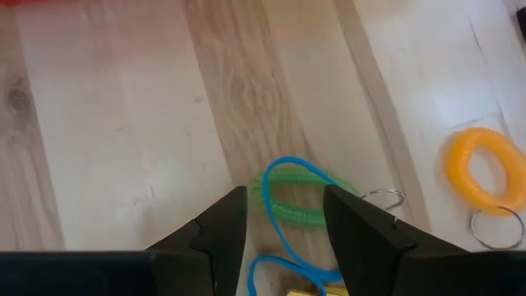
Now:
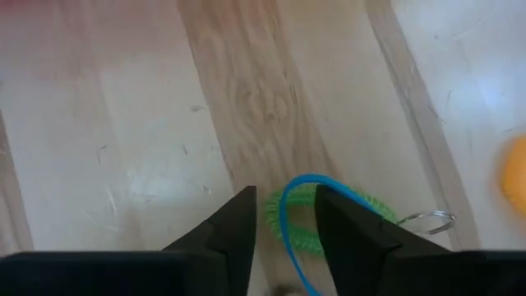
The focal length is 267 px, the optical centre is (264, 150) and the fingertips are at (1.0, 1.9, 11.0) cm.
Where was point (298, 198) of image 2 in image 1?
[281, 177]
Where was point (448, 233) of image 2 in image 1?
[402, 208]
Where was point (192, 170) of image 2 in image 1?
[194, 150]
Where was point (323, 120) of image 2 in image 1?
[303, 113]
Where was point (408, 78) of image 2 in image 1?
[373, 82]
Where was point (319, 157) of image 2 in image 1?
[299, 142]
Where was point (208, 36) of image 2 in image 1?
[209, 41]
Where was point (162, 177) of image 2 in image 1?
[169, 155]
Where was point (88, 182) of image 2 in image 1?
[106, 160]
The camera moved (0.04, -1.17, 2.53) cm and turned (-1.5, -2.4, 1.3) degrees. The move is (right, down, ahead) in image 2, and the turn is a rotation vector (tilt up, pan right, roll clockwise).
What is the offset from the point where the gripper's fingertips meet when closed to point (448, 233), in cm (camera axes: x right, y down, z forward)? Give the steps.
In image 1: (402, 208)
Lens distortion: small
With the camera's turn undone = (402, 208) rotated by (1.5, 2.4, -1.3) degrees = (417, 199)
Parallax in y = 199 − 233 = -34 px
Pixels from centre = 199 − 150 = 49 px
Depth = (focal length × move down − pixels from centre × move ahead) / parallax = (267 × (-1.17) − 49 × 2.53) / (-34) = (-312.39 − 123.97) / (-34) = -436.36 / (-34) = 12.8 cm
Right of the camera = (x − centre x) × depth / focal length = (448 − 264) × 12.8 / 267 = 8.8 cm
Down from the camera = (y − centre y) × depth / focal length = (233 − 150) × 12.8 / 267 = 4.0 cm
From the fingertips = (right, down, depth) − fingertips = (8.8, 4.0, 12.8) − (1.0, 1.9, 11.0) = (7.8, 2.1, 1.8) cm
If I closed now, would that point be between the fingertips? no
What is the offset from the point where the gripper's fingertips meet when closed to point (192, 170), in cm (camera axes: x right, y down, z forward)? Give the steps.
In image 1: (194, 150)
Lens distortion: small
With the camera's turn undone = (194, 150) rotated by (1.5, 2.4, -1.3) degrees = (206, 144)
Parallax in y = 144 − 170 = -26 px
Pixels from centre = 144 − 150 = -6 px
Depth = (focal length × move down − pixels from centre × move ahead) / parallax = (267 × (-1.17) − (-6) × 2.53) / (-26) = (-312.39 − (-15.18)) / (-26) = -297.21 / (-26) = 11.4 cm
Right of the camera = (x − centre x) × depth / focal length = (192 − 264) × 11.4 / 267 = -3.1 cm
Down from the camera = (y − centre y) × depth / focal length = (170 − 150) × 11.4 / 267 = 0.9 cm
From the fingertips = (right, down, depth) − fingertips = (-3.1, 0.9, 11.4) − (1.0, 1.9, 11.0) = (-4.1, -1.0, 0.4) cm
If I closed now, would that point be between the fingertips? maybe
